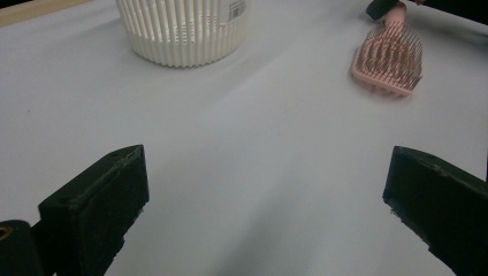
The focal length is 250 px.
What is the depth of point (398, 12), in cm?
36.9
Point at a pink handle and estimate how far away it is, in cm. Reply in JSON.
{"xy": [395, 15], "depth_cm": 36.6}
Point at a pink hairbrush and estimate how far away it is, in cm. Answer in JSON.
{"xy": [387, 66], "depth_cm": 30.1}
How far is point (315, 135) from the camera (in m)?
0.235
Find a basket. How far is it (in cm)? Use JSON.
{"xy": [185, 32], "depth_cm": 23.9}
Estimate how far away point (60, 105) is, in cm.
22.4
